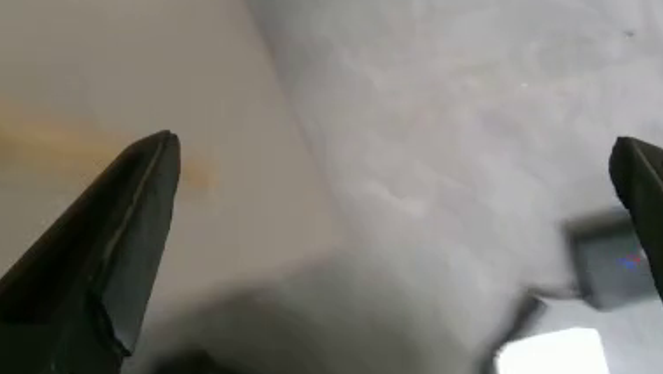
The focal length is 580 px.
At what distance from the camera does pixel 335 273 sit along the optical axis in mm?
763

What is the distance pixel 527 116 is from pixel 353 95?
23.0 centimetres

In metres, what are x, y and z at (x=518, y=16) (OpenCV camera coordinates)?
(0.248, -0.226, 0.738)

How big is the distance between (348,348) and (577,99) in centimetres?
44.2

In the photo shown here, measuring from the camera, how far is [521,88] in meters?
0.737

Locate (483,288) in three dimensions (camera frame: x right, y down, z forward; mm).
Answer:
(194, 130, 727)

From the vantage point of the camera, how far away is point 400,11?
0.760m

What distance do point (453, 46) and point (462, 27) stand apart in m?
0.028

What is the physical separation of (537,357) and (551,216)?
17.6 cm

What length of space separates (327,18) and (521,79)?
0.274 m

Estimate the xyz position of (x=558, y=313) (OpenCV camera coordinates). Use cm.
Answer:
(28.5, 15.8, 70.7)

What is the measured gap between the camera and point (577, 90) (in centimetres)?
72.5

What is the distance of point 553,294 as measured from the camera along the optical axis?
710 mm

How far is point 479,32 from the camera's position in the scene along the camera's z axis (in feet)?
2.443

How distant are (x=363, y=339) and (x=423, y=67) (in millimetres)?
367

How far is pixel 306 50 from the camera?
0.779 m

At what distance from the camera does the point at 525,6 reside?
73.7 cm

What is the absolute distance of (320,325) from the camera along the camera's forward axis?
764mm
